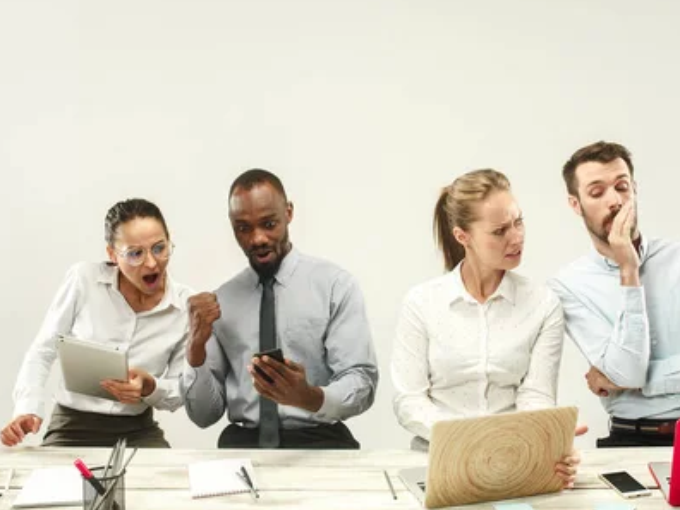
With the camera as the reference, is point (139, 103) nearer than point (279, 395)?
No

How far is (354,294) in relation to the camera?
115 inches

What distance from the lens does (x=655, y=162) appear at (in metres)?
3.31

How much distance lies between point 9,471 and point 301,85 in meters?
1.93

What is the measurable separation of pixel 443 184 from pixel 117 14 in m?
1.53

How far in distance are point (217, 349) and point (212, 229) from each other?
697 millimetres

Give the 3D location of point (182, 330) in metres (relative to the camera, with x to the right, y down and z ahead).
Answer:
(-0.57, 0.28, 3.02)

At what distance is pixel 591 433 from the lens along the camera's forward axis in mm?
3448

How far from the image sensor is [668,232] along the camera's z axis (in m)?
3.33

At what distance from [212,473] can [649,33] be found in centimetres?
252

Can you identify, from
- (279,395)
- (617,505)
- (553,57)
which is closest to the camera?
(617,505)

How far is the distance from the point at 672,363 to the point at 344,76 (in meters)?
1.73

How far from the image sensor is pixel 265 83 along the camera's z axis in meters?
3.41

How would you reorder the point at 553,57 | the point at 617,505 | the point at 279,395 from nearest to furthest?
the point at 617,505 < the point at 279,395 < the point at 553,57

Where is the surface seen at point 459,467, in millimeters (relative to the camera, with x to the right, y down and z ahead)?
(254, 453, 1718)

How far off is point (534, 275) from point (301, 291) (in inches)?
42.0

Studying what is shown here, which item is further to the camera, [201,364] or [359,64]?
[359,64]

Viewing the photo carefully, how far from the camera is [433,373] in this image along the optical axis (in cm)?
252

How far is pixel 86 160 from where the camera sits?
348cm

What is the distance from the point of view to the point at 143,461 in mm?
2152

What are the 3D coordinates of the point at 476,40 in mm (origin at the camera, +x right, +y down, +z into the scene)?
(568, -894, 3343)

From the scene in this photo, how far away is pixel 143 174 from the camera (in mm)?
3469

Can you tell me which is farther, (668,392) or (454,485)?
(668,392)
